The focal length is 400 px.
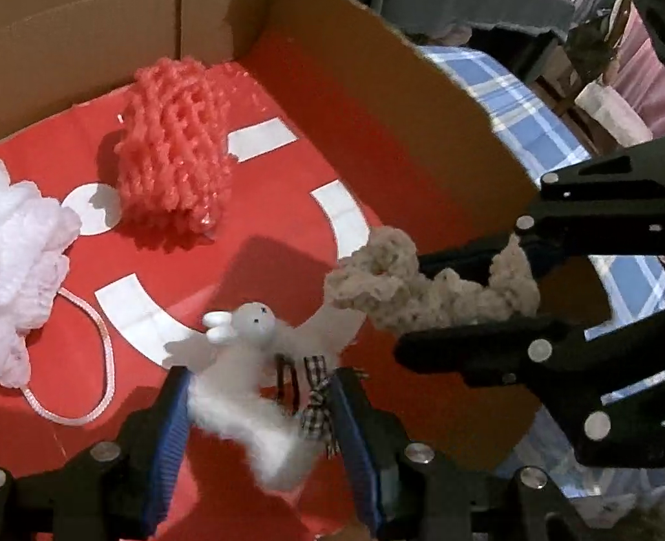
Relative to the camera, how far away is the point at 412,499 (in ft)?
0.238

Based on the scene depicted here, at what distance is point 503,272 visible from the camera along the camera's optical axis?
0.123 metres

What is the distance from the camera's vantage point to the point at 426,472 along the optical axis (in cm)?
7.5

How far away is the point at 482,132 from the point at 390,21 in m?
0.624

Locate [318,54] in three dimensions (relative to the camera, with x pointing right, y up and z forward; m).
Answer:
(-0.004, 0.130, 0.215)

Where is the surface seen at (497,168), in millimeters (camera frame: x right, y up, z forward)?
(79, 47, 170)

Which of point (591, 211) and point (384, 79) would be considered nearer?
point (591, 211)

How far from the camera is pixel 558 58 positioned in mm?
1588

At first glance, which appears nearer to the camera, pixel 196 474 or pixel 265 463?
pixel 265 463

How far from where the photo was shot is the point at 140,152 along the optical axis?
0.460 ft

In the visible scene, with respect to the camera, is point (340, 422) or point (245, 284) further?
point (245, 284)

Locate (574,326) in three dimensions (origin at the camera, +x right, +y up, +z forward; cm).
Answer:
(7.2, -1.5, 10.0)

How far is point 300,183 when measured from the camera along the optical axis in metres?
0.210

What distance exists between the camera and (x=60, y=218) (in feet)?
0.405

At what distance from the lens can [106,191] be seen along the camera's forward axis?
168 millimetres

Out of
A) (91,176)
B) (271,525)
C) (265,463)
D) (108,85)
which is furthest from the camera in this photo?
(108,85)

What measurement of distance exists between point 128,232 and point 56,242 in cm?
4.4

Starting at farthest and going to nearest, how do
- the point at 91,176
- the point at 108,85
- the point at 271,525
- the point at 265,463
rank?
the point at 108,85, the point at 91,176, the point at 271,525, the point at 265,463

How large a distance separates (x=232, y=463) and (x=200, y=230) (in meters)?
0.096

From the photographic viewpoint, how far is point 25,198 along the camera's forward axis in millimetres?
110

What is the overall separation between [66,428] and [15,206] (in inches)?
3.37

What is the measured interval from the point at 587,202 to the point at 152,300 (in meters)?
0.175

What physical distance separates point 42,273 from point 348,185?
0.530ft
